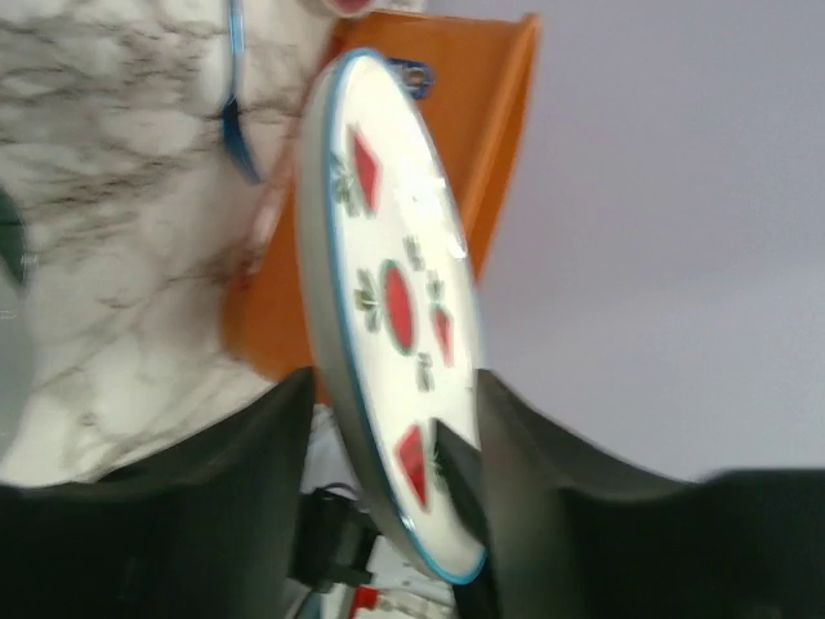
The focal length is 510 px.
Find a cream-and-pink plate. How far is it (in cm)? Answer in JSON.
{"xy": [388, 286], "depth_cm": 20.5}
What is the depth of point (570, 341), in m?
0.737
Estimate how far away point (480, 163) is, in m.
0.364
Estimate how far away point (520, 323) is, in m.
0.748
